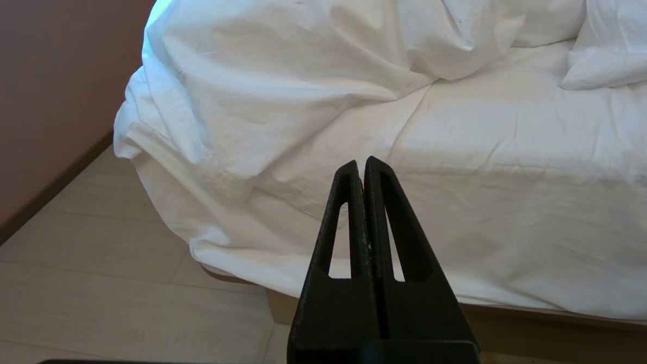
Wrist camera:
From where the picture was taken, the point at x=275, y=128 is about forty centimetres away.
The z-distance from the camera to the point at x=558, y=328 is fifty-seven centimetres.
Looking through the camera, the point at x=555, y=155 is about thirty-eight centimetres away.
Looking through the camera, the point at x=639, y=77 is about forty-one centimetres away.
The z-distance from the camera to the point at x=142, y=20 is one hundred fifty-five centimetres.
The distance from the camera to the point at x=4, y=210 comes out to one hundred six centimetres.
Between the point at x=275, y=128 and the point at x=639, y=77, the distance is forty-three centimetres.
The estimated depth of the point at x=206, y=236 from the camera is fifty-six centimetres.
